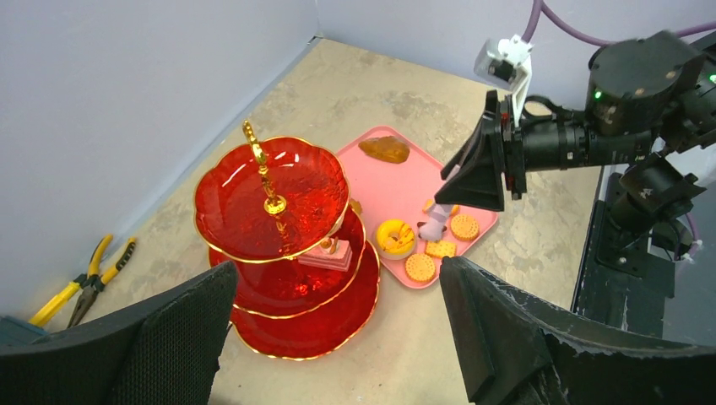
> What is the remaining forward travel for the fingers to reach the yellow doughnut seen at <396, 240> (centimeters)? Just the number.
27.1
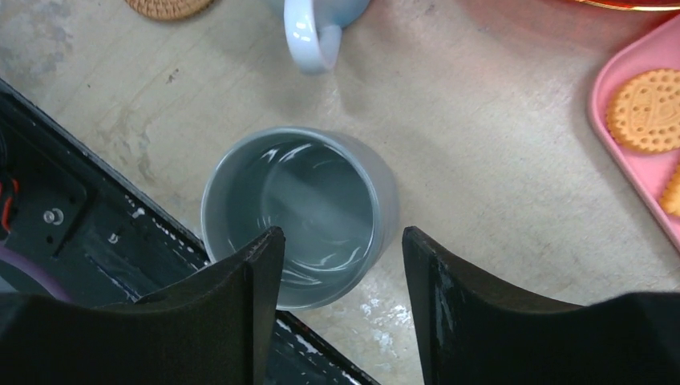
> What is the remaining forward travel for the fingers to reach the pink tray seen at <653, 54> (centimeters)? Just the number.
11.1
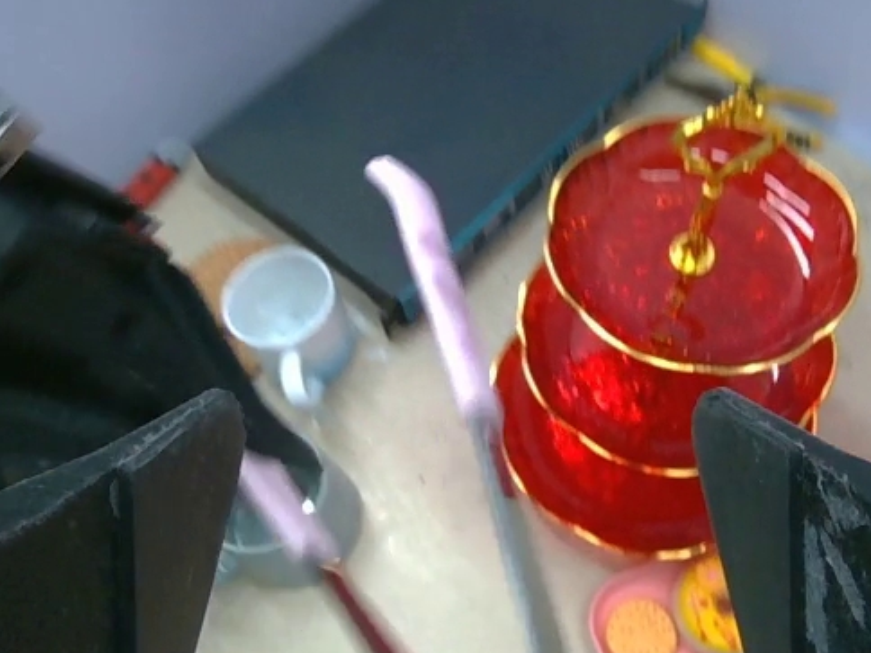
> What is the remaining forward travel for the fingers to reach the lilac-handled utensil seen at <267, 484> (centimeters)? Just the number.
1.9
